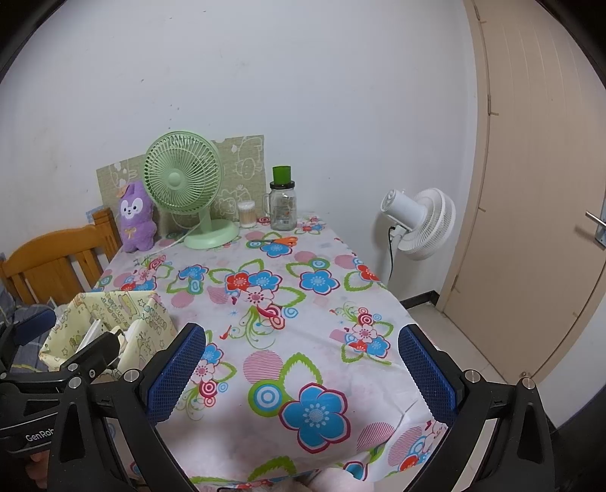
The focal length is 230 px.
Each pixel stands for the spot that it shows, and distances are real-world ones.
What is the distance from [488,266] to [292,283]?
1.101 metres

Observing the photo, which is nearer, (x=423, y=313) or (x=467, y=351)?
(x=467, y=351)

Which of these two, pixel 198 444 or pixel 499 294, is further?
pixel 499 294

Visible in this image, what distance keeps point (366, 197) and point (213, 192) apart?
1.942 ft

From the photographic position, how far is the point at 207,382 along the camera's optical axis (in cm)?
27.5

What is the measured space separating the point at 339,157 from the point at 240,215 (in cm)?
40.1

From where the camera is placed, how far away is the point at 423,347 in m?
0.085

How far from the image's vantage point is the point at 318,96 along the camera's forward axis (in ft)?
2.064

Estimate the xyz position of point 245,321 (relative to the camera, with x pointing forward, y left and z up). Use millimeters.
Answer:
(379, 94, -106)

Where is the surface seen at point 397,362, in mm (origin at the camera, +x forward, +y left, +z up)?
(297, -140, -150)

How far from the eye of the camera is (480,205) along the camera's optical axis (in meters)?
0.913

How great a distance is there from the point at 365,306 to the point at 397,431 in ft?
0.765

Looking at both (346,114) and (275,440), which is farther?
(346,114)

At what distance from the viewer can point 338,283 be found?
1.530 feet

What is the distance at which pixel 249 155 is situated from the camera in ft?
2.229

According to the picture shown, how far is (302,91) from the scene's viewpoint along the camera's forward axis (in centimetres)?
60.8

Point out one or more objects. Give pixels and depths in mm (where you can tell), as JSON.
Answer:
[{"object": "white floor fan", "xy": [420, 223], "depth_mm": 749}, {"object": "yellow box", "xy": [148, 333], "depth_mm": 249}, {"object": "beige door", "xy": [530, 189]}]

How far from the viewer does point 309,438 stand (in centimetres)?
21.2
